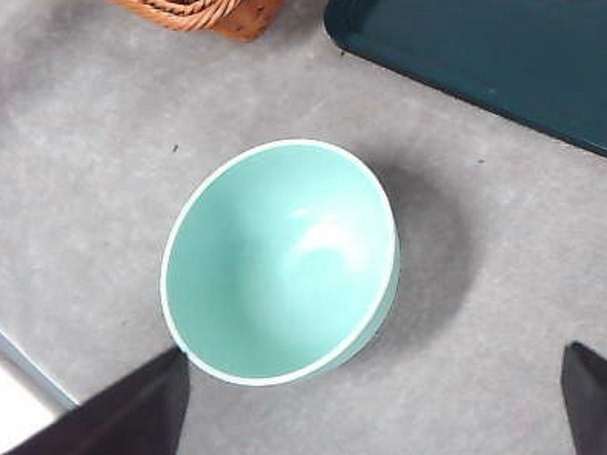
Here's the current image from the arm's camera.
the surface at (25, 317) distance from the dark tray at (593, 5): 38 centimeters
the dark tray at (593, 5) depth: 36 centimeters
estimated 3D distance, the surface at (469, 40) to the surface at (86, 71): 28 centimeters
estimated depth of the surface at (581, 179): 33 centimeters
shallower of the surface at (524, 14) and the surface at (25, 317): the surface at (524, 14)
depth reading for the surface at (86, 71): 51 centimeters
depth at the surface at (469, 40): 38 centimeters
